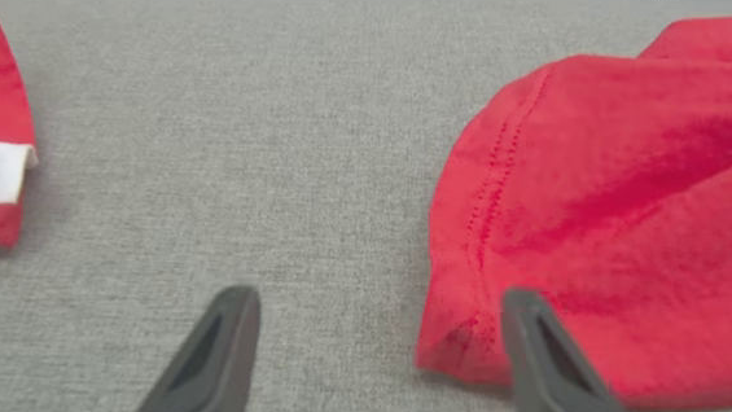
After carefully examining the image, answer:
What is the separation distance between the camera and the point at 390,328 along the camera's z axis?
0.161 metres

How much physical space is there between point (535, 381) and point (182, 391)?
1.80 inches

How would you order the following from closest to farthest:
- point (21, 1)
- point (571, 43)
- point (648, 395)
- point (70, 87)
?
1. point (648, 395)
2. point (70, 87)
3. point (571, 43)
4. point (21, 1)

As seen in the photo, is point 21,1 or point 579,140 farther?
point 21,1

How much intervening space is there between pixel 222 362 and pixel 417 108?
0.177m

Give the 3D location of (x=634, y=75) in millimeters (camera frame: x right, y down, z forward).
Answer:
(75, -37, 177)

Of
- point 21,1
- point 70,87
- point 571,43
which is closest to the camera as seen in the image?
point 70,87

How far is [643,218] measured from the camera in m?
0.155

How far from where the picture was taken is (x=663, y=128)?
0.532 feet

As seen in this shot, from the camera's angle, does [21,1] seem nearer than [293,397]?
No

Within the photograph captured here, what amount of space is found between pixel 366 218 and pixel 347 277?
0.084 feet

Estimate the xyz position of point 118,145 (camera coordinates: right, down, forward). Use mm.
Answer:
(-87, -21, 230)

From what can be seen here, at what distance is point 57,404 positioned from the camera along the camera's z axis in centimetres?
14.8

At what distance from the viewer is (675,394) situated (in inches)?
5.32

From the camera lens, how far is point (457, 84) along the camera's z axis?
0.262 meters

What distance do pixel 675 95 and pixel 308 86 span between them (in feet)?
0.471

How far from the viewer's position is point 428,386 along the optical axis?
148 millimetres

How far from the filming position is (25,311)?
170 mm

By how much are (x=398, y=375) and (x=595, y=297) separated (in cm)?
5.1

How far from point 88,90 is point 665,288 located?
22.9 centimetres

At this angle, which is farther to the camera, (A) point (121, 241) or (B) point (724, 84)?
(A) point (121, 241)

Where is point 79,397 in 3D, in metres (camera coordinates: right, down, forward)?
(-0.068, 0.045, 0.149)

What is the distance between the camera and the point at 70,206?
0.668 feet
